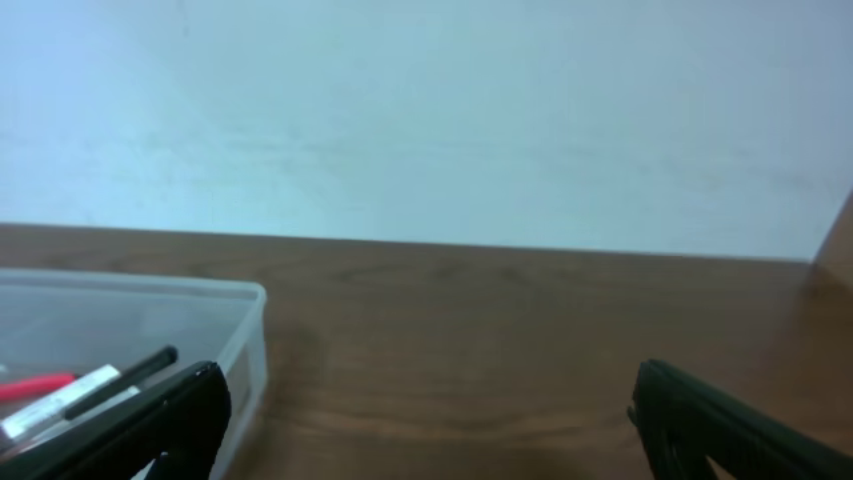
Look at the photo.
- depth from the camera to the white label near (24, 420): 33 centimetres
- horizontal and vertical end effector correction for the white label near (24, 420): 30 centimetres left, 19 centimetres down
